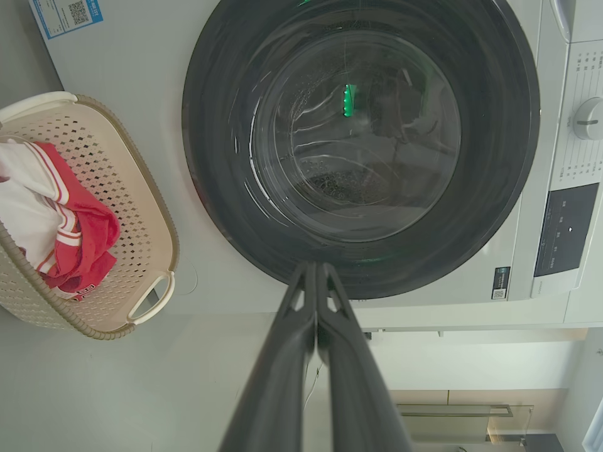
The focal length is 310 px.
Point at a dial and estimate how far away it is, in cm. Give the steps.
Pixel: (593, 118)
Edge pixels: (593, 140), (599, 97)
Size in pixels = sqrt((599 - 593)**2 + (140 - 97)**2) = 43 px
Real size ~ 5.7 cm
Distance from the camera = focal length * real size / size in pixels = 310 * 5.7 / 43 = 41.1 cm
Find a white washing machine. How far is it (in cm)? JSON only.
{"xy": [125, 56], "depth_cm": 42.0}
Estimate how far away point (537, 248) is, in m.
0.50
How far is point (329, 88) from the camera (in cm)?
43.9
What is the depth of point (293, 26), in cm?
37.4
